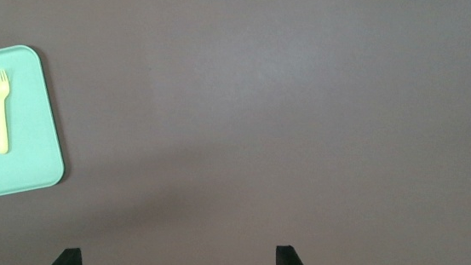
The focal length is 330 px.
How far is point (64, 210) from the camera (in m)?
0.631
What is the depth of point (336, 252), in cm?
61.7
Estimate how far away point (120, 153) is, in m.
0.617
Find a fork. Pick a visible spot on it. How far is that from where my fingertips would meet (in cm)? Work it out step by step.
Where the fingertips would meet: pixel (179, 251), depth ≈ 16.4 cm
Fork: pixel (1, 78), depth ≈ 61.0 cm
Ahead = object depth − fingertip depth = 61.0 − 16.4 = 44.6 cm
Right of the fingertips ≈ -36.2 cm
Down from the fingertips ≈ -15.9 cm
Total distance = √(ahead² + right² + down²) = √(44.6² + (-36.2)² + (-15.9)²) = 59.6 cm
